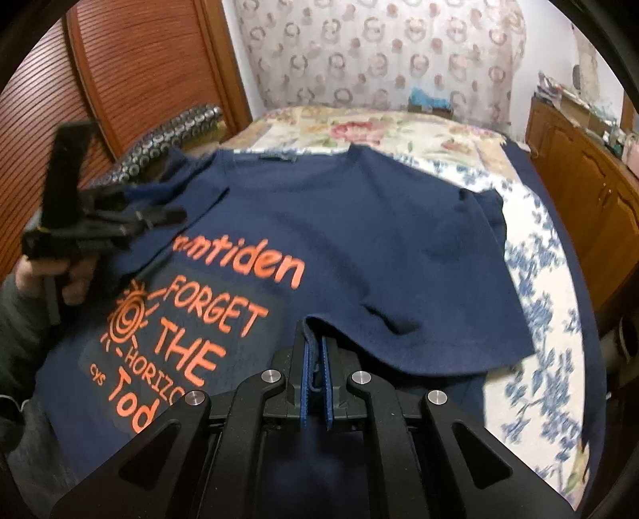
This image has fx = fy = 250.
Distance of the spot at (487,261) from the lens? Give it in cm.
14.4 cm.
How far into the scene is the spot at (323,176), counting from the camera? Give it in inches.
10.0 in.
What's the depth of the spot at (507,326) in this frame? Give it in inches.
4.5 in.
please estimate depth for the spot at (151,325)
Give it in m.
0.165 m.
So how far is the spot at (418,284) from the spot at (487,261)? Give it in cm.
5.7 cm.
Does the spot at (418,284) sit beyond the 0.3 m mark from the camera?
No.
